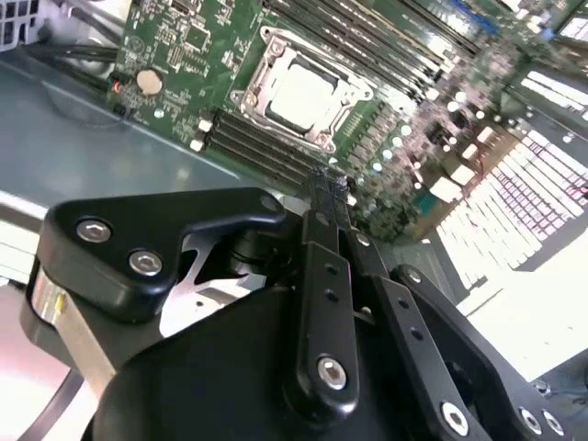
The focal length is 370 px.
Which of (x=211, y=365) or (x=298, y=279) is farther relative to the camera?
(x=298, y=279)

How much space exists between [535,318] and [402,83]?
1.320 feet

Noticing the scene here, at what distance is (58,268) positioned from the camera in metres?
0.07

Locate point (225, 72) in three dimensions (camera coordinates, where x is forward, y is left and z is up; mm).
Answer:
(293, 54, 118)

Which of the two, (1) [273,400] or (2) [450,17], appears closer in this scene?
(1) [273,400]

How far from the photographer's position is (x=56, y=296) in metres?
0.07

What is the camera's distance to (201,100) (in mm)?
307

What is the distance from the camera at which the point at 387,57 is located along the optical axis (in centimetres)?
28.2

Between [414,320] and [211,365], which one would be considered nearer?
[211,365]

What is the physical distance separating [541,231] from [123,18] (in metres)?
0.34

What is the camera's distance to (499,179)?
0.944 ft

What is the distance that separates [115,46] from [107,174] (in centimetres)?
12.0

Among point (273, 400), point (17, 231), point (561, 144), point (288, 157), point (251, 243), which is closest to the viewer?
point (273, 400)

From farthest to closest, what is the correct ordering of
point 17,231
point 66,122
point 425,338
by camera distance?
point 66,122 > point 17,231 > point 425,338

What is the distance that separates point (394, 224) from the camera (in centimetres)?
37.5

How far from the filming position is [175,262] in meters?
0.08

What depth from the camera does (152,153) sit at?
299 mm

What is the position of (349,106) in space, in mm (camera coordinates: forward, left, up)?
(302, -47, 93)

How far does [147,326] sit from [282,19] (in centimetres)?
26.2

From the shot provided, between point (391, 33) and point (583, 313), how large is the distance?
18.57 inches

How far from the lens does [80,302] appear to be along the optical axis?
70 mm

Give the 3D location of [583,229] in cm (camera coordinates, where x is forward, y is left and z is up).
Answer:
(20.7, -16.7, -0.6)

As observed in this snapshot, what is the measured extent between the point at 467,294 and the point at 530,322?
0.32m
